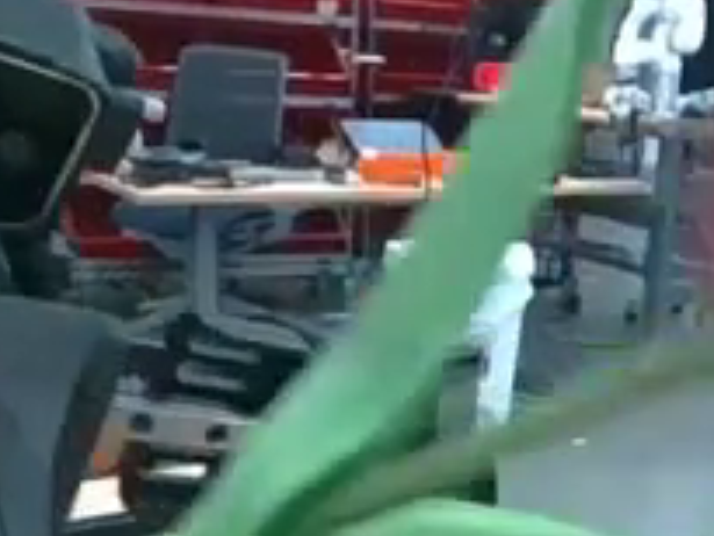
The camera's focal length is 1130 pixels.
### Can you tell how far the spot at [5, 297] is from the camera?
approximately 0.8ft

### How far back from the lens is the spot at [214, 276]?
approximately 12.0ft

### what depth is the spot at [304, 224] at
approximately 14.3ft

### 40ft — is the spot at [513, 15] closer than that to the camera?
yes

